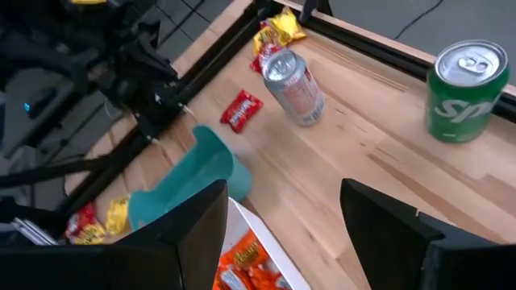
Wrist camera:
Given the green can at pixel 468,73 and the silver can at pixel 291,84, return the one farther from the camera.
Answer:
silver can
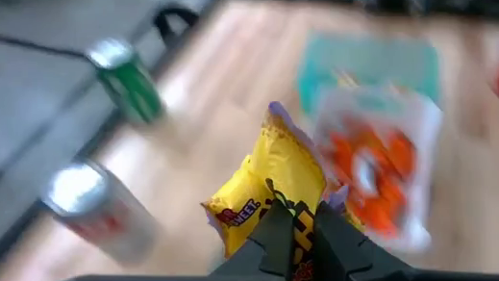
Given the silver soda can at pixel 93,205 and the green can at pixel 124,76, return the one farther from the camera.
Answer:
green can
